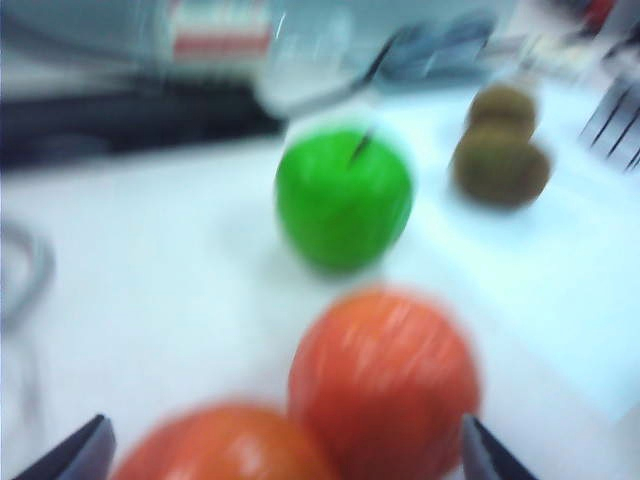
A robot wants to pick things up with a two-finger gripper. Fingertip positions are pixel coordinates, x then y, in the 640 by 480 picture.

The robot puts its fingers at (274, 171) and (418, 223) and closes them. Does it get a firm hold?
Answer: Yes

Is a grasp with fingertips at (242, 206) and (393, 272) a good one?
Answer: No

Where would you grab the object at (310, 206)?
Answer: [[266, 184], [421, 214]]

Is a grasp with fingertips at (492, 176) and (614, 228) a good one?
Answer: No

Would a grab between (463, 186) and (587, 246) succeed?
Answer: No

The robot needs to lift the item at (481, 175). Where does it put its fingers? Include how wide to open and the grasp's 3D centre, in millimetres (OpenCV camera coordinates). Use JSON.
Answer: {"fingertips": [[441, 152], [554, 200]], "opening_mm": 87, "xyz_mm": [124, -49, 338]}

